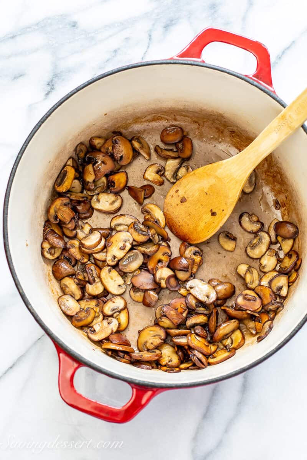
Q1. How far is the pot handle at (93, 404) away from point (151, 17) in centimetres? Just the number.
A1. 37

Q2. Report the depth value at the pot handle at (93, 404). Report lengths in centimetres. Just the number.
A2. 53

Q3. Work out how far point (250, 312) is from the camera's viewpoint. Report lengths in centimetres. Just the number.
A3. 60

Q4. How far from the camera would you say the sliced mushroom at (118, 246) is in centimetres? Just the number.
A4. 62

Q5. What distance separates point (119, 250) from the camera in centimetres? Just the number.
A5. 62

